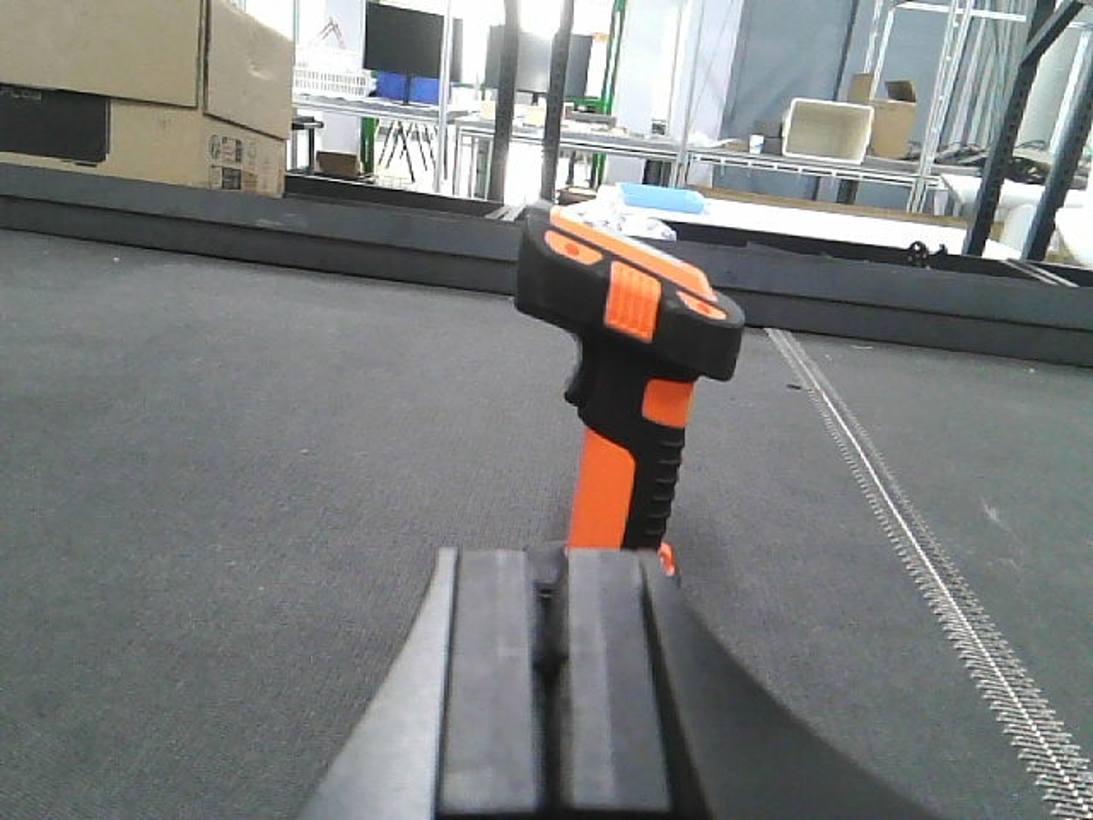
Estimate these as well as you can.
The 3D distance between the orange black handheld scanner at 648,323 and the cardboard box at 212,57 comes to 0.86 metres.
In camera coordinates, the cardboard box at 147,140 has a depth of 0.99 metres.
